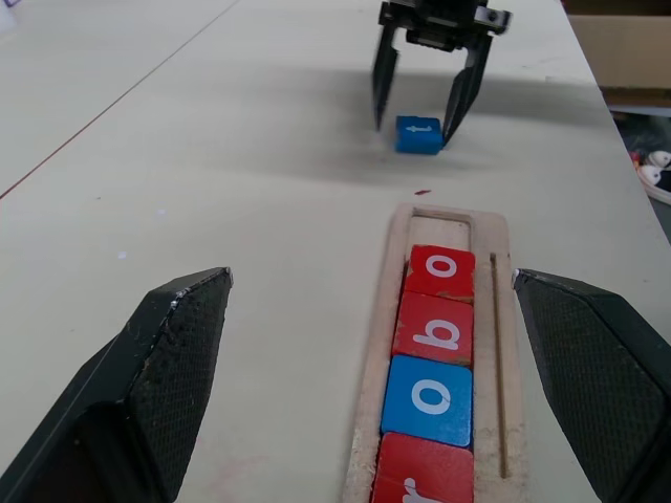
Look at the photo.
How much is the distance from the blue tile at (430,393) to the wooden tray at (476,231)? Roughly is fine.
Estimated: 10 cm.

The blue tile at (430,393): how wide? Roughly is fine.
roughly 3 cm

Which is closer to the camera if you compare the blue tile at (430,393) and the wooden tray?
I'd say the blue tile.

